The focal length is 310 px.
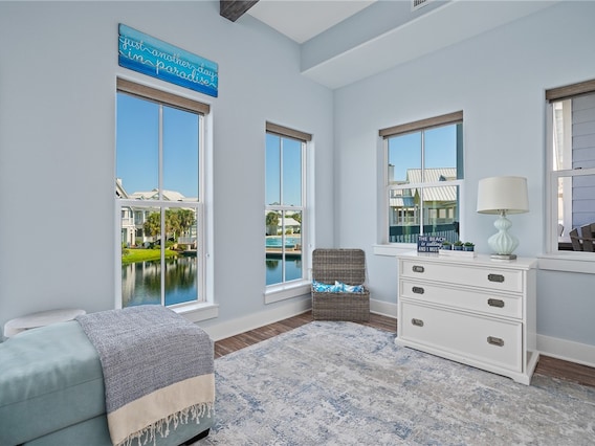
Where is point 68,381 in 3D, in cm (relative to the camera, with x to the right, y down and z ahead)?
(-90, 62, 126)

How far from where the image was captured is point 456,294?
8.31 feet

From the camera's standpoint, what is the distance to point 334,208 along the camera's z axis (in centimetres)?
431

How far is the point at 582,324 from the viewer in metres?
2.46

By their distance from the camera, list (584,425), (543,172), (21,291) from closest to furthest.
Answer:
(584,425) < (21,291) < (543,172)

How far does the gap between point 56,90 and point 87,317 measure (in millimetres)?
1595

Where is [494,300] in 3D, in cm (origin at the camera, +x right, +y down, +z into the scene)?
(152, 60, 233)

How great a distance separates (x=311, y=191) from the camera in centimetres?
409

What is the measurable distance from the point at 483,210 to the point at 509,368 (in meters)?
1.21

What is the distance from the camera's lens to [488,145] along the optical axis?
2.93 meters

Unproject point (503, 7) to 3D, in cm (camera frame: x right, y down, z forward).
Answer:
(177, -184, 258)

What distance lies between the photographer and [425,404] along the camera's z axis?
1926mm

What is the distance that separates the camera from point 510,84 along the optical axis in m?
2.79

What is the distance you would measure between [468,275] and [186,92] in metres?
2.91

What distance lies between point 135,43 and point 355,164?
2.65 m

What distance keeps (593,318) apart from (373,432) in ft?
7.04

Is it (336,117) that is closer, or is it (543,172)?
(543,172)

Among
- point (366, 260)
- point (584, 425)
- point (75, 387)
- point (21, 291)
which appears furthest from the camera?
point (366, 260)

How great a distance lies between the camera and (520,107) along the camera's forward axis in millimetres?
2734

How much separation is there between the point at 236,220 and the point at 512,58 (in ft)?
9.99

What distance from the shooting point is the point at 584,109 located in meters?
2.54

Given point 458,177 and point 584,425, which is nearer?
point 584,425

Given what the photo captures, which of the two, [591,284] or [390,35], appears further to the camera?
[390,35]
